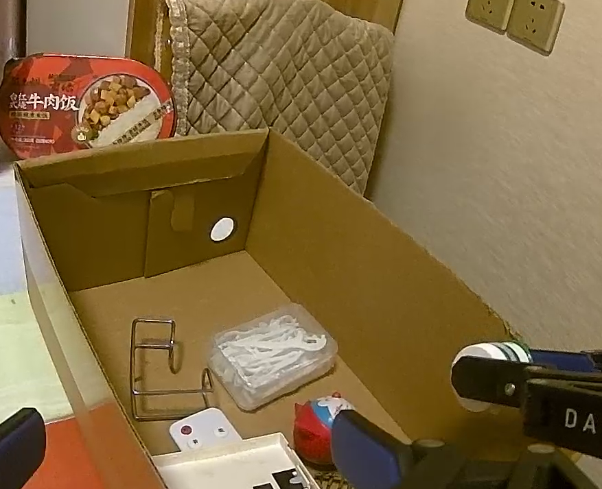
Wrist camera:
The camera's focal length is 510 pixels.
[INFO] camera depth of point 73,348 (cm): 22.6
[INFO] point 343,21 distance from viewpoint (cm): 74.8
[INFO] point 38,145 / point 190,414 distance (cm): 37.5
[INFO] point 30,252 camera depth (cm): 29.1
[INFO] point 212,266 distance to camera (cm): 45.8
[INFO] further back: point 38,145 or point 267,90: point 267,90
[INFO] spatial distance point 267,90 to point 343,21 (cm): 17.6
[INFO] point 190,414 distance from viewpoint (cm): 32.5
